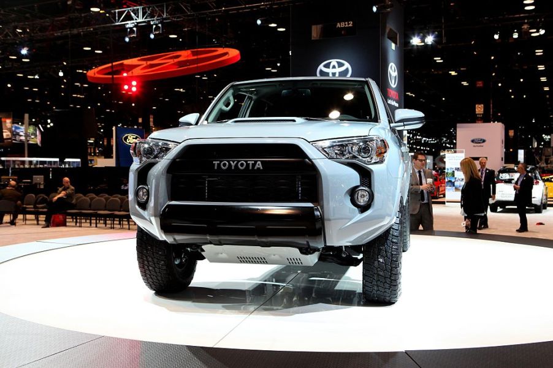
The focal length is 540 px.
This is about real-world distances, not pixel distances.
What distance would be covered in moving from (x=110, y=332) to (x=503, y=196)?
16.9 metres

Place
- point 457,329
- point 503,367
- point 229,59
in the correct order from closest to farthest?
point 503,367 < point 457,329 < point 229,59

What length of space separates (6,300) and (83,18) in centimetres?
1705

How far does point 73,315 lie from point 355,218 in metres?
2.03

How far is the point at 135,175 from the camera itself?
150 inches

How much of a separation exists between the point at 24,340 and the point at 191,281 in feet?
6.21

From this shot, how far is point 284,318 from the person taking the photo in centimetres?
365

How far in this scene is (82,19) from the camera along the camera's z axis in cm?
1914

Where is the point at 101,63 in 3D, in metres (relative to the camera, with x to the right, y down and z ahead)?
(-8.17, -5.61, 25.27)

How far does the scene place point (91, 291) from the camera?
14.7ft

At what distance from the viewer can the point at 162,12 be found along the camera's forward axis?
17609 millimetres

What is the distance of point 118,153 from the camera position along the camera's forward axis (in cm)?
1928

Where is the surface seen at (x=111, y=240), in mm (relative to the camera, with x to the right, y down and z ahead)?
(-2418, 834, 7922)

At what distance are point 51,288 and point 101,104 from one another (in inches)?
1291

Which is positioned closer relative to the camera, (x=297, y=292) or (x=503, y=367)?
(x=503, y=367)

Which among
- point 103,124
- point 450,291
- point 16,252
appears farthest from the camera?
point 103,124

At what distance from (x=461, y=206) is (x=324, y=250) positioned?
679 cm

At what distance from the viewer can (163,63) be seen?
20.0 metres

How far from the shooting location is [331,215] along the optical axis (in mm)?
3381

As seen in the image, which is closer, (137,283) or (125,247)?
(137,283)

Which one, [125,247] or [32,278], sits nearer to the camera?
[32,278]

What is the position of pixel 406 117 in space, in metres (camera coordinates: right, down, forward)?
(1.10, -0.57, 4.58)

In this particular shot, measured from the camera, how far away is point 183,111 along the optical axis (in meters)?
34.3
